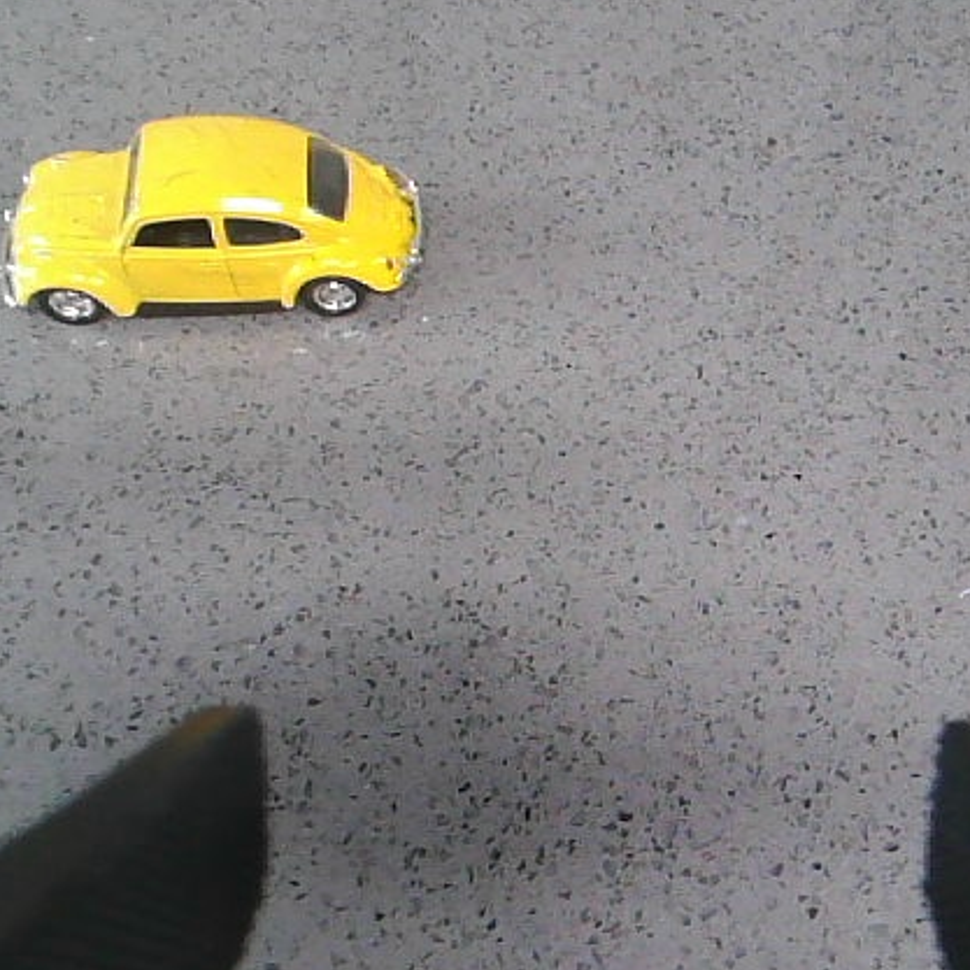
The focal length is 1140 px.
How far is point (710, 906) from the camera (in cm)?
25.2
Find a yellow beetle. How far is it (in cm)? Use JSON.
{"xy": [210, 217], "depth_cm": 29.2}
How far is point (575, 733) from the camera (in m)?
0.27
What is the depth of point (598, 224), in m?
0.34
